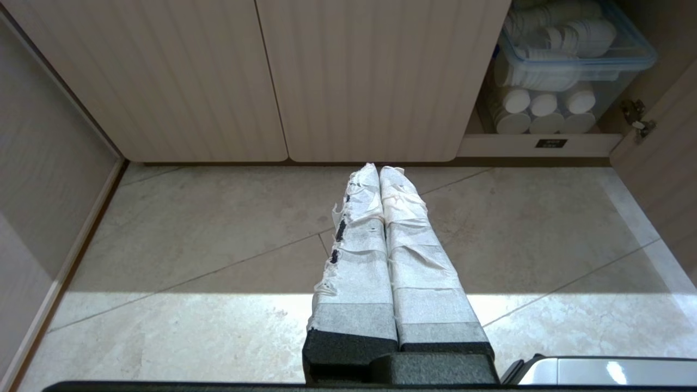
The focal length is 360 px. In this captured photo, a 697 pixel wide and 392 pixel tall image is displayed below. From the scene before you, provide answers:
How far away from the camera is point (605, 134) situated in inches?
35.77

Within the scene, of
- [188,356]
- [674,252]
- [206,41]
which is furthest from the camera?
[674,252]

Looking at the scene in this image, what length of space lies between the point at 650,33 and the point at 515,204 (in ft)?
1.553

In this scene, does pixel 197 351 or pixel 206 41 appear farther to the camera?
pixel 197 351

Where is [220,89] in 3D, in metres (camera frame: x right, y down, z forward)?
(-0.269, -0.234, 0.736)

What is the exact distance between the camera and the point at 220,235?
34.10 inches

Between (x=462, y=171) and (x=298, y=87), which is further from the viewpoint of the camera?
(x=462, y=171)

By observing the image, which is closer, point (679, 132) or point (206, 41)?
point (206, 41)

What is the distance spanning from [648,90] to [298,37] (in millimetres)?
788

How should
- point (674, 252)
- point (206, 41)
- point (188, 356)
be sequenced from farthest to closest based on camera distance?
point (674, 252) → point (188, 356) → point (206, 41)

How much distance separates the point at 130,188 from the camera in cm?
94.9

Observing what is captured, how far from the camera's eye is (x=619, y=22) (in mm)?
829

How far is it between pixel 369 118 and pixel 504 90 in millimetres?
335

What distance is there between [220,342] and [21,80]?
0.643 m

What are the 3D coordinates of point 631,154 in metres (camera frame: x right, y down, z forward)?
(0.679, -0.113, 0.846)

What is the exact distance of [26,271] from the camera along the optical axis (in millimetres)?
705

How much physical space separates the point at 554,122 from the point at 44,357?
4.104 ft

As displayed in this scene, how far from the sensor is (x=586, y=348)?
2.303ft

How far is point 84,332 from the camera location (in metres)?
0.730

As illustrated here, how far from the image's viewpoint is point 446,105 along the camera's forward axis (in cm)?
77.2

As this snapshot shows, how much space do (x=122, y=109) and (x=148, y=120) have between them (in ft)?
0.178

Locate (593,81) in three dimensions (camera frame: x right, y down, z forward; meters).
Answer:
(0.547, -0.271, 0.789)

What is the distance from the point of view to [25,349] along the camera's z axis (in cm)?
69.6
